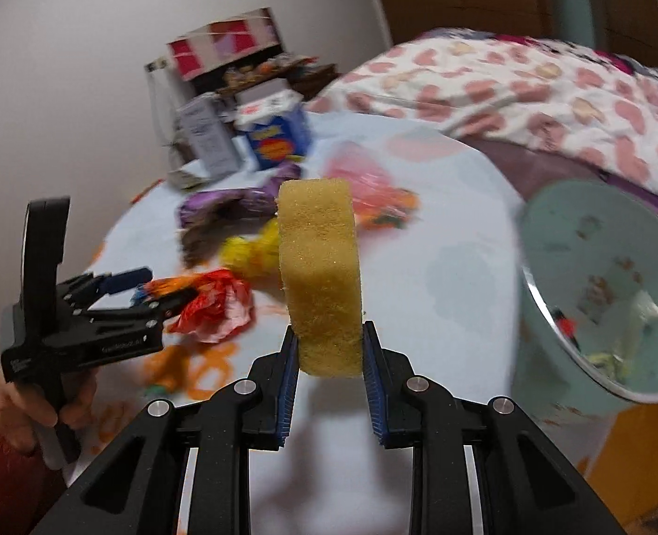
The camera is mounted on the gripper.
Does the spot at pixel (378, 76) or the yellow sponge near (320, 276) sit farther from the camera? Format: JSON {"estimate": "spot at pixel (378, 76)"}
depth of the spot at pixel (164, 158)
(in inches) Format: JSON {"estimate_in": 70.4}
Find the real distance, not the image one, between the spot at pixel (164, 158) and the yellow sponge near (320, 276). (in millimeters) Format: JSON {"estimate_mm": 2233}
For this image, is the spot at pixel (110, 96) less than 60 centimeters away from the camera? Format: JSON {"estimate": false}
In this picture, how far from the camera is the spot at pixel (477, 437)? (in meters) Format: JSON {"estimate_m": 0.063}
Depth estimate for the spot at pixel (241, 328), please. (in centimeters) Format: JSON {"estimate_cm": 20.1}
